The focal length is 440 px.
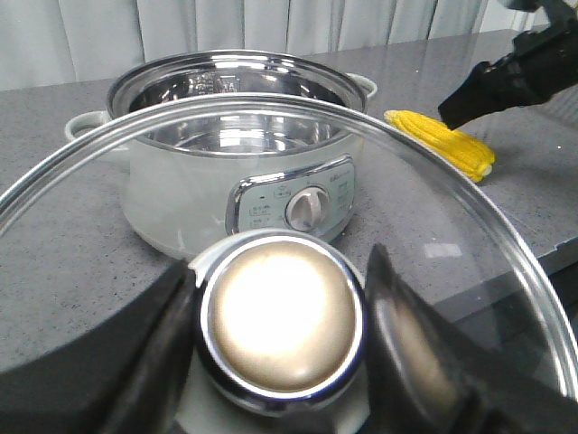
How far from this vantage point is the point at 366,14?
95.4 centimetres

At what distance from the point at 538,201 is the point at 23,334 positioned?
543mm

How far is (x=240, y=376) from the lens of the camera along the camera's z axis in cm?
9.8

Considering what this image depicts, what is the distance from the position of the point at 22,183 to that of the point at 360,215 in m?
0.381

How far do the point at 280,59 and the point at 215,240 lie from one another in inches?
9.49

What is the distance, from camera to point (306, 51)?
937 millimetres

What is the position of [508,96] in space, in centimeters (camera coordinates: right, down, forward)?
(21.4, -9.9, 43.8)

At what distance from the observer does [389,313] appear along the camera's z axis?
9.8cm

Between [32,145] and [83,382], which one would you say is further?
[32,145]

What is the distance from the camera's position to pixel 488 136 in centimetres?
66.2

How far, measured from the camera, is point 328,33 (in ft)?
3.076

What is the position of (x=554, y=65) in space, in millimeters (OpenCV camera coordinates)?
(249, -124, 421)

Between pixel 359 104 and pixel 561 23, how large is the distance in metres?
0.200

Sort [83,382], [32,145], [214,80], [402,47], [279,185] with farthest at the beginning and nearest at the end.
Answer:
[402,47] → [32,145] → [214,80] → [279,185] → [83,382]

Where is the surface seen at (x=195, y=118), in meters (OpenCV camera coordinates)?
(-0.044, -0.037, 0.208)

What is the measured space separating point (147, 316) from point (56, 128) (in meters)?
0.631

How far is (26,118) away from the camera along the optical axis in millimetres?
651

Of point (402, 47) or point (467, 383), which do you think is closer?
point (467, 383)

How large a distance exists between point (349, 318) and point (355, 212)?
0.400 metres

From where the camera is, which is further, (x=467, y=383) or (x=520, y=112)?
(x=520, y=112)

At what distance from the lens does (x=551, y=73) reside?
0.425m

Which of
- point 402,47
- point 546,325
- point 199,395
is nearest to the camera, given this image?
point 199,395

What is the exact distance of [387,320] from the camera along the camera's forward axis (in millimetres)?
98
